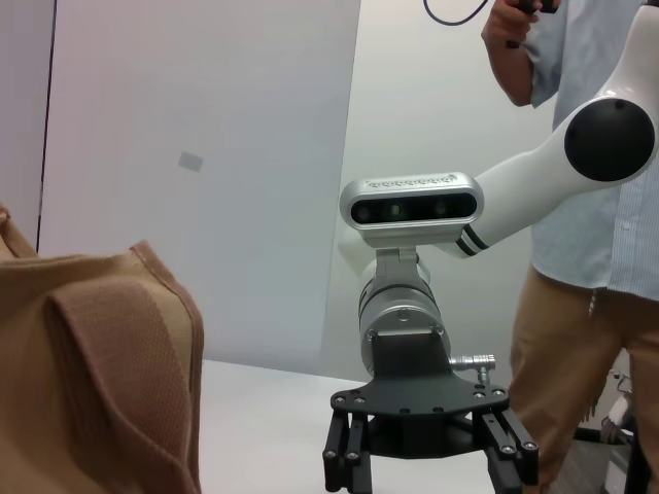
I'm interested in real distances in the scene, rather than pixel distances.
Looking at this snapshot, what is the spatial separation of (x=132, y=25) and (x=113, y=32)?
0.084 feet

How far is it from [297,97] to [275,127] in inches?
1.87

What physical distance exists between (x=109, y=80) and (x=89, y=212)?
174 mm

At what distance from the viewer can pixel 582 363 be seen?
39.72 inches

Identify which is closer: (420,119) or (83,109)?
(83,109)

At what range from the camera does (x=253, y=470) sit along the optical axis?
55.8 centimetres

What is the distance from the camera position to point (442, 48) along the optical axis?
6.229 ft

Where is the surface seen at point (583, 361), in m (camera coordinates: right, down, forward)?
(0.414, 0.179, 1.007)

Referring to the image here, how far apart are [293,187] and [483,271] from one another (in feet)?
4.262

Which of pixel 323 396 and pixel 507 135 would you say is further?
pixel 507 135

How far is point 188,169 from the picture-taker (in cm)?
82.8

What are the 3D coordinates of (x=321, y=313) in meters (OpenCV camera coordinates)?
(-0.001, 0.086, 0.844)

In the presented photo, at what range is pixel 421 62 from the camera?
6.249 ft

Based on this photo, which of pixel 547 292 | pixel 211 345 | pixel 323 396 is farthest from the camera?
pixel 547 292

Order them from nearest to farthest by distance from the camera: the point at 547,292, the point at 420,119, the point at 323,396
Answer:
the point at 323,396
the point at 547,292
the point at 420,119

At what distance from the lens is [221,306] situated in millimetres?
845

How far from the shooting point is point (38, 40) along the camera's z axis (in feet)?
2.563

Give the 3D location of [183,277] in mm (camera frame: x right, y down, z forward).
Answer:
(-186, 37, 842)

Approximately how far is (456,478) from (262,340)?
1.139 ft

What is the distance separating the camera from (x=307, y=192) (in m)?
0.828

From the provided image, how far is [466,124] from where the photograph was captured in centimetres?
192.8

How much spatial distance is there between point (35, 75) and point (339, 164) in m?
0.393

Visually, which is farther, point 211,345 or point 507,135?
point 507,135
